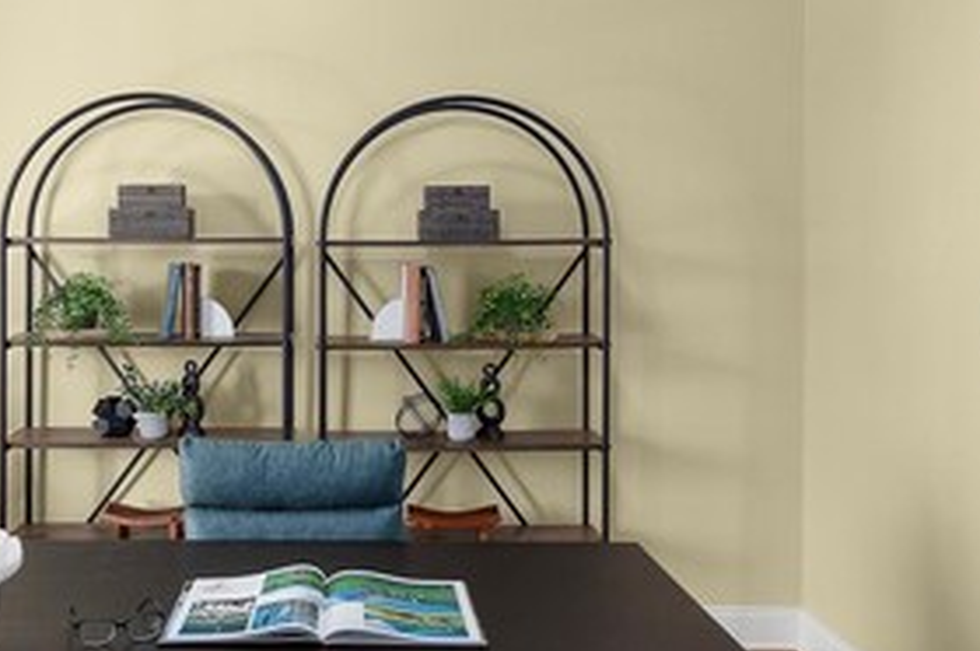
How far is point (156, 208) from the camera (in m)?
4.344
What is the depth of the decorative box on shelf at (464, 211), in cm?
434.8
